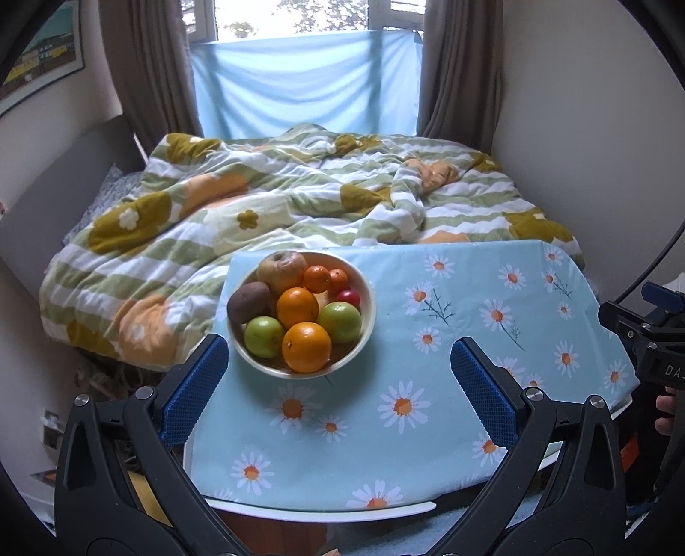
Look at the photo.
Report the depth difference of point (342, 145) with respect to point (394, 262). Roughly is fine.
About 69 cm.

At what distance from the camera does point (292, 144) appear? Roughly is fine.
About 113 cm.

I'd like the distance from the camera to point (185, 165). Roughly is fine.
About 88 cm.

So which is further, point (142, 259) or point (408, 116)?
Point (408, 116).

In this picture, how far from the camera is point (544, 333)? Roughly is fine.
About 33 cm.

